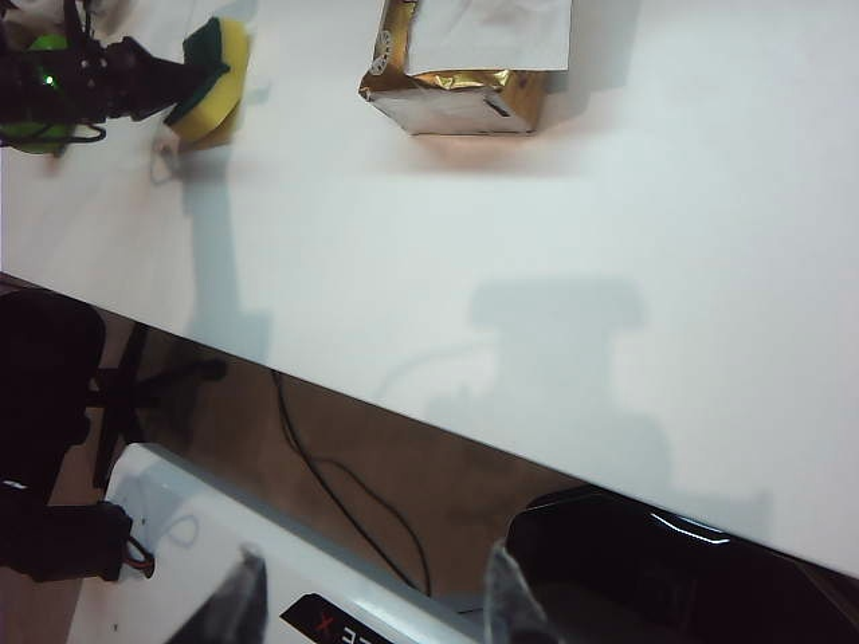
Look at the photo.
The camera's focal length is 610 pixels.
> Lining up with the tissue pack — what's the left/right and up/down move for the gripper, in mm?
right 8, then up 9
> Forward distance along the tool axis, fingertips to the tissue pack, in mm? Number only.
286
